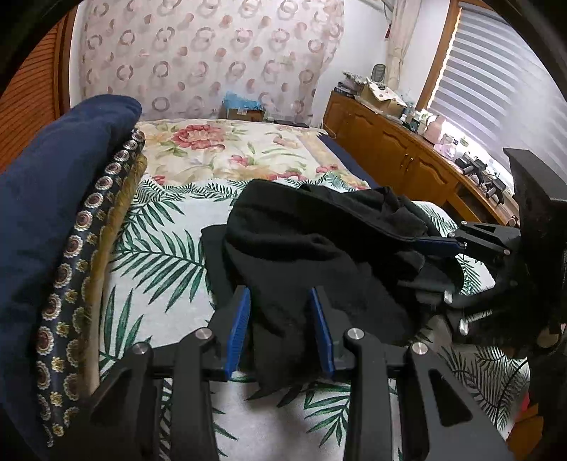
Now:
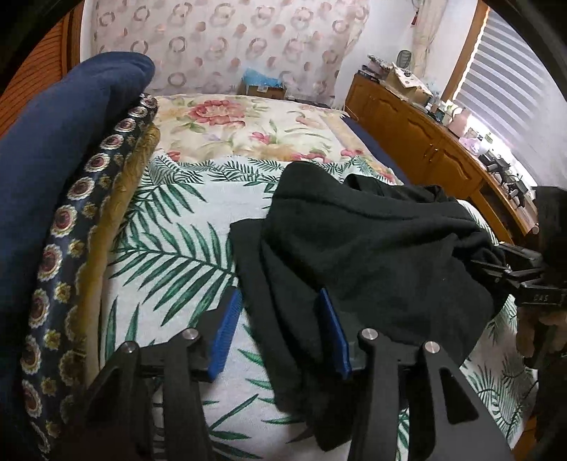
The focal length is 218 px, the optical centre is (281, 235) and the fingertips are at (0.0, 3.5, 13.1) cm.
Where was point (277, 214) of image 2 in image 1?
[238, 220]
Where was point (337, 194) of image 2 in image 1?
[289, 201]
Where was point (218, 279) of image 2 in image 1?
[192, 270]
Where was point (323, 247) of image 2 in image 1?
[281, 246]
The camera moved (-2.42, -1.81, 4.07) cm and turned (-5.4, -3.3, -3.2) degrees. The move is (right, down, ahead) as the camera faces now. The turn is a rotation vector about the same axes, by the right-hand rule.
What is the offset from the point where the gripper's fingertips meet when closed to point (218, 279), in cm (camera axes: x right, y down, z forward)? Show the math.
Same point in image 1: (192, 270)
Lens distortion: small
Without the rotation = (192, 270) rotated by (5.4, 3.3, 3.2) degrees = (206, 244)
Parallax in y = 244 - 279 = -35 px
Pixels from centre = 244 - 235 = 9 px
Depth = (focal length * move down - pixels from centre * move ahead) / parallax = (218 * (-1.81) - 9 * 4.07) / (-35) = (-394.58 - 36.63) / (-35) = -431.21 / (-35) = 12.3 cm
Right of the camera ≈ -3.7 cm
Down from the camera ≈ 2.6 cm
Offset = (right, down, depth) - fingertips = (-3.7, 2.6, 12.3) - (0.0, 3.5, 13.1) = (-3.7, -0.9, -0.8) cm
Between the fingers? maybe
